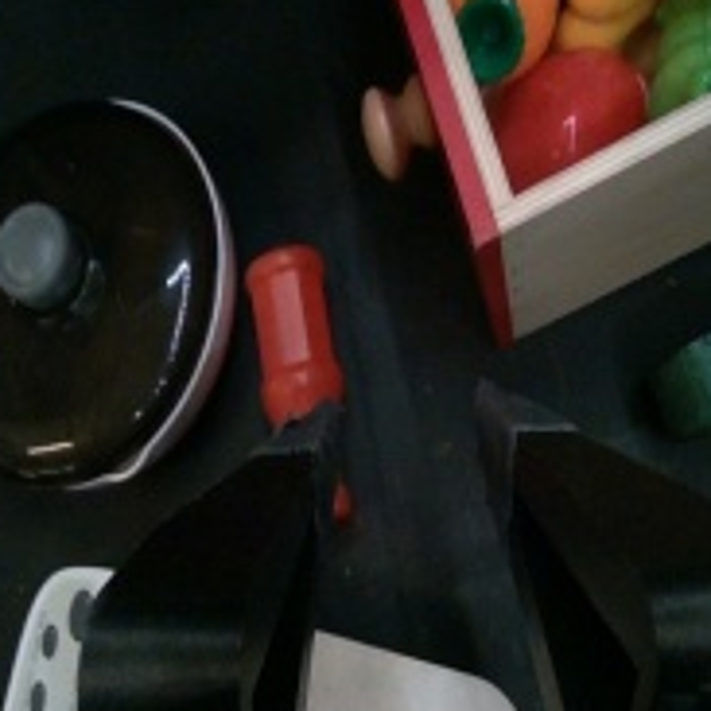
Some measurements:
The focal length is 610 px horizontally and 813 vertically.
**Question:** Give a pixel on an open wooden box, and its distance along the optical axis in cm.
**Answer:** (654, 184), 15.9 centimetres

**Question:** Guess how far the surface at (386, 398) is from the lens. I need it in cm. Tell me briefly.
**Answer:** Depth: 24.2 centimetres.

